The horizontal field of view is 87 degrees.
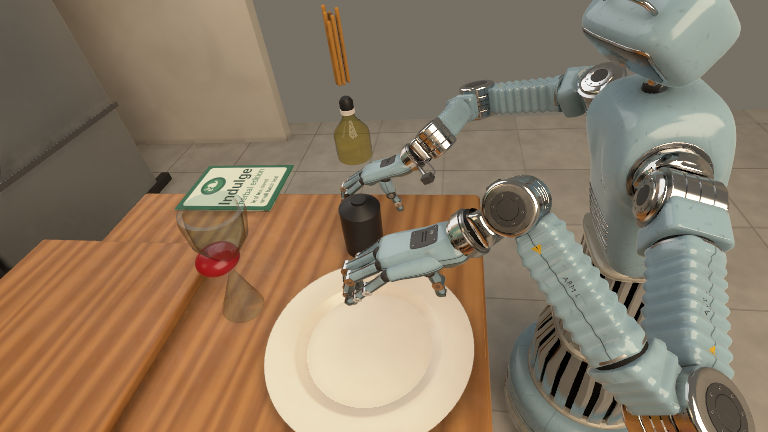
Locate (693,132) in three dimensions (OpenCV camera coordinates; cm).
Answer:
(47.9, -12.9, 62.8)

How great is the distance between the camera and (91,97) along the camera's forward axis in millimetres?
2254

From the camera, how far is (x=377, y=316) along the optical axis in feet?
2.896

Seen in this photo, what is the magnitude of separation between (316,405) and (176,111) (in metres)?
2.974

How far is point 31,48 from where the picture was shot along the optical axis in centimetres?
193.4

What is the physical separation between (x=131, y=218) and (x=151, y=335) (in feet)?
1.763

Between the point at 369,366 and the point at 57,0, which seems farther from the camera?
the point at 57,0

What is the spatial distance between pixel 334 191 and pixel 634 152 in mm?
2032

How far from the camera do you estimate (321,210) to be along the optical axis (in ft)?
3.906

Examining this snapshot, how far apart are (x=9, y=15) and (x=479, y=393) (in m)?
2.493

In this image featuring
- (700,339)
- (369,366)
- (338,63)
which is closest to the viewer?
(700,339)

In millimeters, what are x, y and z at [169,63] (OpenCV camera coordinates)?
(-1489, -1059, 2818)

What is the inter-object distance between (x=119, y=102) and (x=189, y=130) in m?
0.538

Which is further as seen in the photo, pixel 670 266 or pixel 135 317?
pixel 135 317

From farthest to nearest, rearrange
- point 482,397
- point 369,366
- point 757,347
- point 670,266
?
point 757,347, point 369,366, point 482,397, point 670,266

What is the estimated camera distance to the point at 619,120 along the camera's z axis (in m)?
0.691

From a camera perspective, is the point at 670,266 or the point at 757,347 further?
the point at 757,347

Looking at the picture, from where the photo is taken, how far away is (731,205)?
2.099 meters

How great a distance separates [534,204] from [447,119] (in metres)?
0.515

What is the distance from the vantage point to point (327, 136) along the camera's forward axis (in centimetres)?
310.4

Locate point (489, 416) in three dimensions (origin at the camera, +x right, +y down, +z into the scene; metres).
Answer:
(0.185, 0.351, 0.711)

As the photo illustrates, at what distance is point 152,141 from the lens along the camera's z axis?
3295 millimetres

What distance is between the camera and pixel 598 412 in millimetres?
1109
